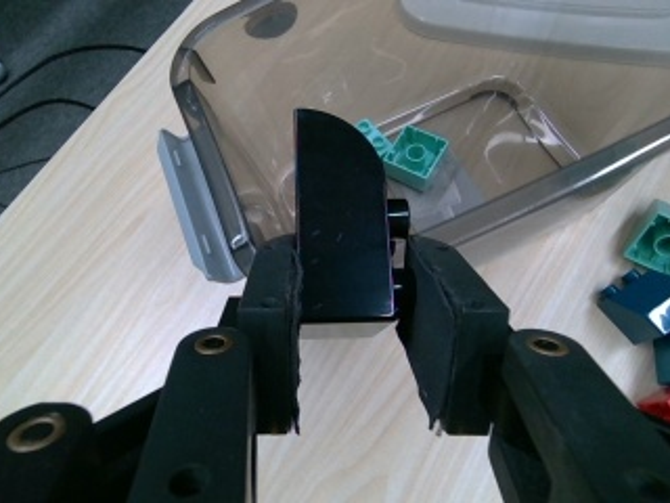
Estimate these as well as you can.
Estimate the camera's range to the table at (59, 273).
(1) 0.34 meters
(2) 0.16 meters

1

Estimate the camera's range to the point at (166, 122).
(1) 0.38 meters
(2) 0.78 meters

1

Estimate the camera's range to the grey latch at (193, 206).
(1) 0.47 meters
(2) 0.22 meters
(3) 0.32 meters

2

Estimate the camera's range to the black brick at (342, 214).
(1) 0.10 meters
(2) 0.07 meters
(3) 0.16 meters
(4) 0.04 meters

1

Estimate the camera's range to the point at (304, 252).
(1) 0.14 meters
(2) 0.19 meters
(3) 0.27 meters
(4) 0.10 meters

4

Estimate the camera's range to the point at (597, 214).
(1) 0.59 meters
(2) 0.08 meters
(3) 0.30 meters
(4) 0.15 meters

3

How much farther than the point at (195, 363) is the point at (359, 390) from the camera?
(1) 0.13 meters
(2) 0.21 meters

2

